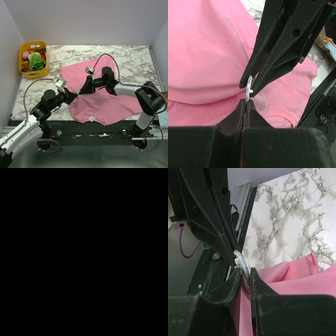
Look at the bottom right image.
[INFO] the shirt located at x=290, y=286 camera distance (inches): 11
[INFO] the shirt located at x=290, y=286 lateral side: right
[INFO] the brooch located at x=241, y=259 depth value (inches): 6
